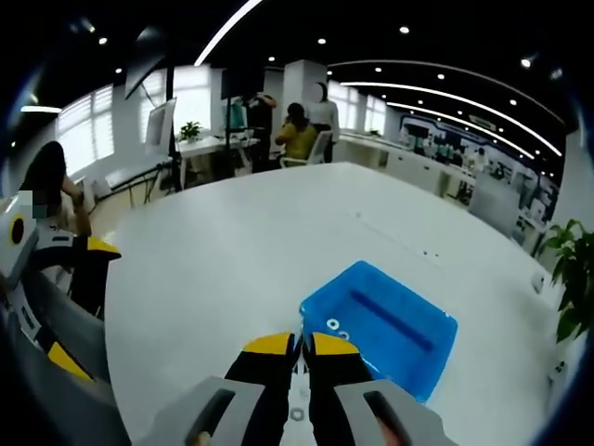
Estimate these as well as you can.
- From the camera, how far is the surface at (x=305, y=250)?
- 363 millimetres
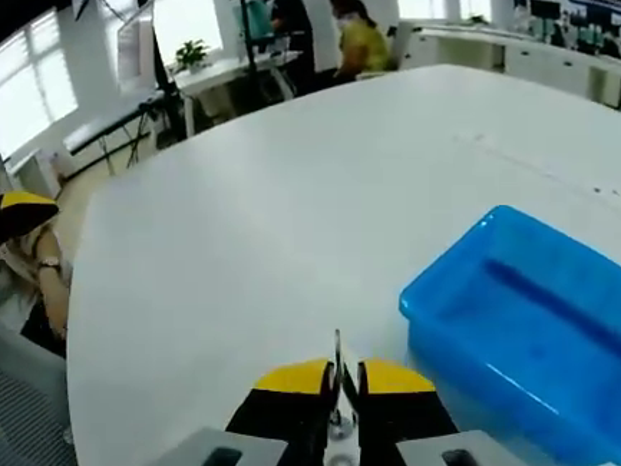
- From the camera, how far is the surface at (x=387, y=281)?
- 231 millimetres
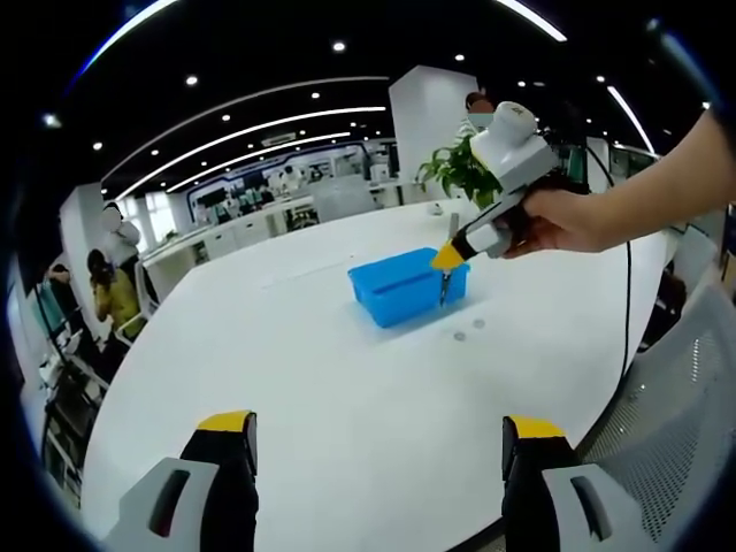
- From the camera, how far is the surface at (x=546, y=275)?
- 404 millimetres
